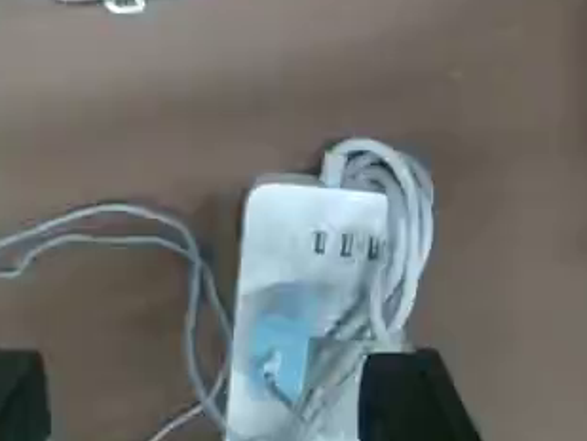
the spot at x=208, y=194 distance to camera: 0.402 metres
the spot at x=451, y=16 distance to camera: 0.403 metres
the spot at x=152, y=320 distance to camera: 0.416 metres
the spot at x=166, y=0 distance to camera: 0.364 metres
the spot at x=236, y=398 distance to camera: 0.413 metres
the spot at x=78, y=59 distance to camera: 0.363 metres
